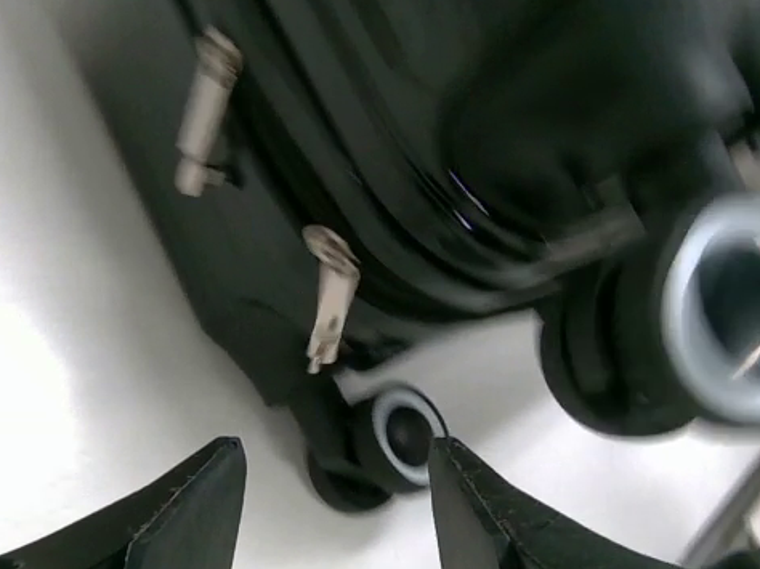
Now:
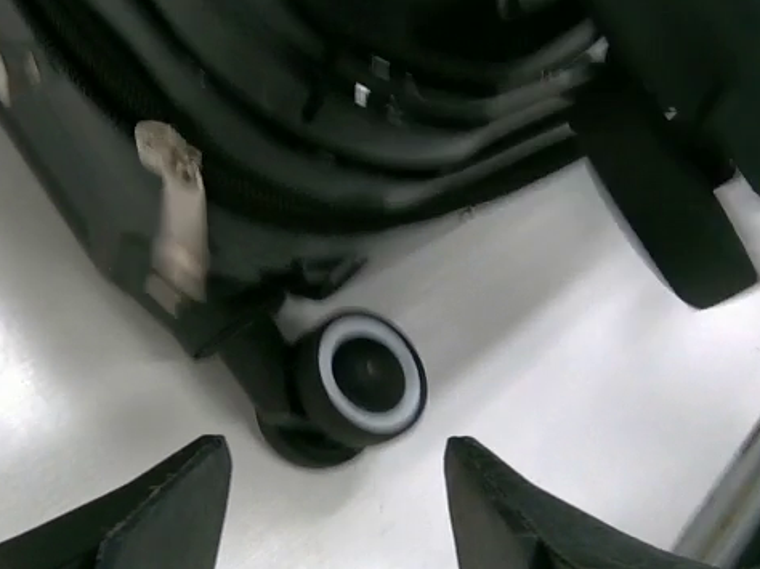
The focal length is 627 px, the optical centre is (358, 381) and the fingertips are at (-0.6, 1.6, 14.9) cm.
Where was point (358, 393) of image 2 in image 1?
[400, 449]
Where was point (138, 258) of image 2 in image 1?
[249, 318]
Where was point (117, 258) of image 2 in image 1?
[226, 316]
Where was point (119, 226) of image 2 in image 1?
[239, 293]
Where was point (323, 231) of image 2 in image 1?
[404, 315]
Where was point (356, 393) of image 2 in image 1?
[399, 449]
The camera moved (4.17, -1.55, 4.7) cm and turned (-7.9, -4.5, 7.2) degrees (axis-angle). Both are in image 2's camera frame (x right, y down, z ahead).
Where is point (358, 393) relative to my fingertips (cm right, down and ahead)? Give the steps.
Match in image 1: (400, 449)
Lens distortion: small
Without the rotation = (400, 449) rotated by (7.9, 4.5, -7.2) degrees = (452, 354)
Shift in x = 452 − 358 = 94 px
Pixels from centre = 452 − 358 = 94 px
Depth = (focal length × move right − pixels from centre × move ahead) ÷ shift = (627 × 4.17 − 94 × 4.7) ÷ 94 = (2614.59 − 441.8) ÷ 94 = 2172.79 ÷ 94 = 23.1 cm
Right of the camera = (x − centre x) × depth ÷ focal length = (358 − 358) × 23.1 ÷ 627 = 0.0 cm
Down from the camera = (y − centre y) × depth ÷ focal length = (393 − 381) × 23.1 ÷ 627 = 0.4 cm
Offset = (right, down, depth) − fingertips = (0.0, 0.4, 23.1) − (-0.6, 1.6, 14.9) = (0.6, -1.2, 8.2) cm
Would closing now pinch that exact spot? no
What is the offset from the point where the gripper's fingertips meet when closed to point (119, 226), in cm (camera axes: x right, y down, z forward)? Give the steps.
Match in image 1: (239, 293)
Lens distortion: small
Without the rotation = (239, 293) rotated by (7.9, 4.5, -7.2) degrees = (271, 217)
Shift in x = 271 − 119 = 152 px
Pixels from centre = 271 − 358 = -87 px
Depth = (focal length × move right − pixels from centre × move ahead) ÷ shift = (627 × 4.17 − (-87) × 4.7) ÷ 152 = (2614.59 − (-408.9)) ÷ 152 = 3023.49 ÷ 152 = 19.9 cm
Right of the camera = (x − centre x) × depth ÷ focal length = (119 − 358) × 19.9 ÷ 627 = -7.6 cm
Down from the camera = (y − centre y) × depth ÷ focal length = (226 − 381) × 19.9 ÷ 627 = -4.9 cm
Offset = (right, down, depth) − fingertips = (-7.6, -4.9, 19.9) − (-0.6, 1.6, 14.9) = (-7.0, -6.5, 5.0) cm
Would closing now pinch that exact spot? no
